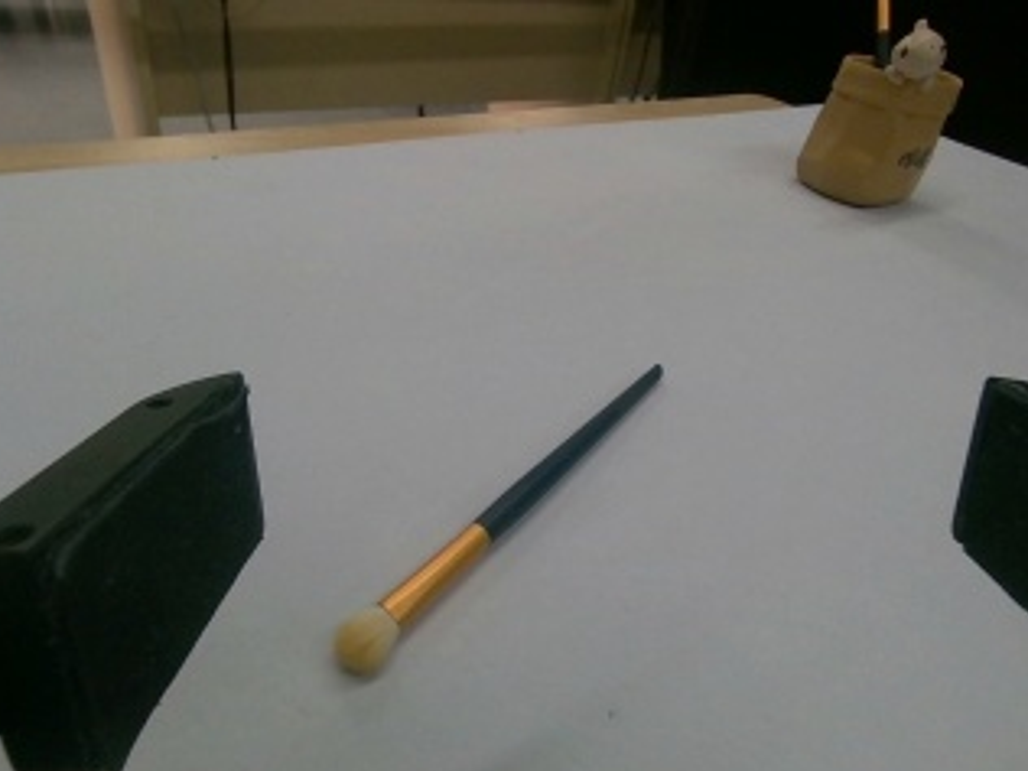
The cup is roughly 8 cm across.
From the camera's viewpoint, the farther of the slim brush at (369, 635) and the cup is the cup.
